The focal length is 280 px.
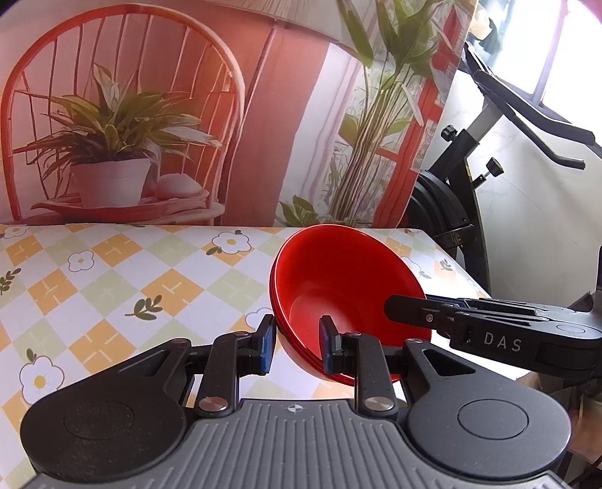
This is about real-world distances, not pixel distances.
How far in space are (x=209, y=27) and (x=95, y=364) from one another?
441 millimetres

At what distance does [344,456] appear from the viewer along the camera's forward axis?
0.04 metres

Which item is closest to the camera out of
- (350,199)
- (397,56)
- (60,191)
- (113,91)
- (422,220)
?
(113,91)

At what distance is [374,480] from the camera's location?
0.120 ft

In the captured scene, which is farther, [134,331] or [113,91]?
[113,91]

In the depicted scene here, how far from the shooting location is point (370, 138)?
0.58 m

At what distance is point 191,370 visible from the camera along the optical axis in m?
0.09

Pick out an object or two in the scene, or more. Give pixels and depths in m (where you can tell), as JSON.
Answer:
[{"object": "exercise bike", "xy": [470, 181], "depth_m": 0.685}, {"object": "checked floral tablecloth", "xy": [113, 286], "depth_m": 0.288}, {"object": "bright window", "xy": [564, 56]}]

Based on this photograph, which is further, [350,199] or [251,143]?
[350,199]

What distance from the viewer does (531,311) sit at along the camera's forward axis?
13.9cm

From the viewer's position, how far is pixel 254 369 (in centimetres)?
9.8

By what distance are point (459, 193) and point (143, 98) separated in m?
0.82

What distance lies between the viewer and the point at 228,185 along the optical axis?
525 millimetres

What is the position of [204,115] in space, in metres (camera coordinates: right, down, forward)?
(-0.147, -0.224, 0.397)

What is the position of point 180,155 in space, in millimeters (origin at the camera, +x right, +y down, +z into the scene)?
(-195, -169, 432)

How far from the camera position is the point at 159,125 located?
0.37m

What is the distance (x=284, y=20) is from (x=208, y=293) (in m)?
0.42

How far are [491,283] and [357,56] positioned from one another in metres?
0.95
